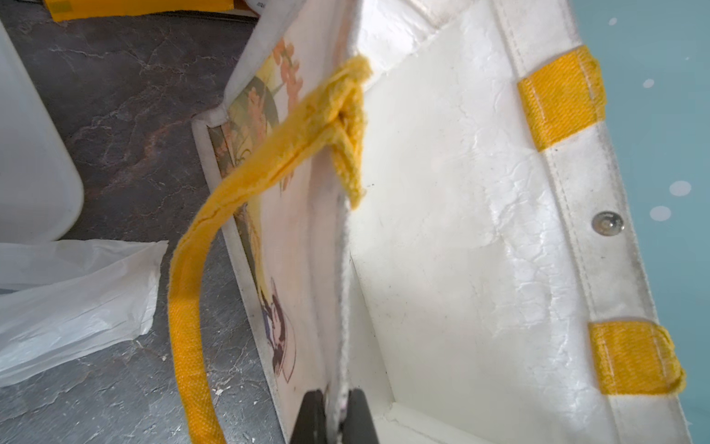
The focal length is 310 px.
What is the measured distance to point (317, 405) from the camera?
0.082 meters

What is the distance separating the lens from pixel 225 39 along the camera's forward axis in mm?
298

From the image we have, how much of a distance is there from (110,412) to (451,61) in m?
0.288

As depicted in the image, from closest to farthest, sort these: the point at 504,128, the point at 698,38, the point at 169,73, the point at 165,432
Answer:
the point at 504,128 → the point at 165,432 → the point at 169,73 → the point at 698,38

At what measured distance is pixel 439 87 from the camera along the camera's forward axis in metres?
0.185

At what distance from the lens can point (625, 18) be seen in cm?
45.2

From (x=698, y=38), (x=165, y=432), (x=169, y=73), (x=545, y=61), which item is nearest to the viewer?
(x=545, y=61)

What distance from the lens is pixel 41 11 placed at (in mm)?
206

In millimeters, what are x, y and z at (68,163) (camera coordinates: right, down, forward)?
(-187, -36, 189)

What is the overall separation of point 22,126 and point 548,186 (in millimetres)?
318

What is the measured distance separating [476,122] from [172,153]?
22.6 cm

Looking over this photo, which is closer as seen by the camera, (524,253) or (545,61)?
(545,61)

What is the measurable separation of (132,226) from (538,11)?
270mm

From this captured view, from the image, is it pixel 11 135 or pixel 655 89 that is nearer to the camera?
pixel 11 135

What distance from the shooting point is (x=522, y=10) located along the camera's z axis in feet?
0.494

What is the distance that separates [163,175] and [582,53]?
0.272 m

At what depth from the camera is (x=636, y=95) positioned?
0.463 m

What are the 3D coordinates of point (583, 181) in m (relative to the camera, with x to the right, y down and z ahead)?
(0.118, -0.019, 0.171)

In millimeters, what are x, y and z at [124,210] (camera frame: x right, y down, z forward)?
(-169, -8, 214)

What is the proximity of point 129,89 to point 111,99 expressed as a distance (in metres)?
0.016

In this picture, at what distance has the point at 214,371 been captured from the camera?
9.03 inches

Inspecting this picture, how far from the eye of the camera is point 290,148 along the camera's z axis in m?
0.086

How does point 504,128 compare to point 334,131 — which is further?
point 504,128
